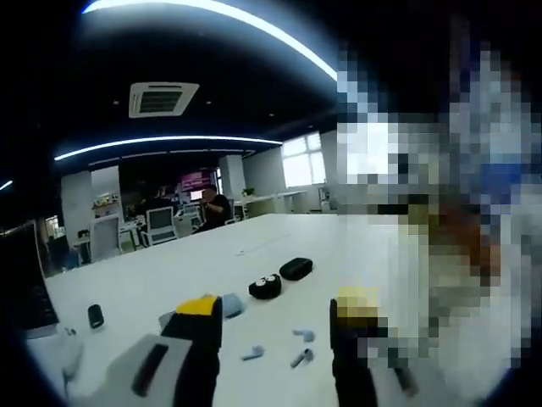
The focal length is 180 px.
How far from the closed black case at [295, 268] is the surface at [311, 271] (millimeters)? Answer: 48 millimeters
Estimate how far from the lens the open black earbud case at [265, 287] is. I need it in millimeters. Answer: 339 millimeters
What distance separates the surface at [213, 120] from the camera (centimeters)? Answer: 327.9 centimeters
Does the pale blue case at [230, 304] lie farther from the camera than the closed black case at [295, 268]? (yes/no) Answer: No
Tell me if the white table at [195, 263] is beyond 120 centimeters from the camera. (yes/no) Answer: No
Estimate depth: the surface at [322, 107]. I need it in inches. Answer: 135.8 inches
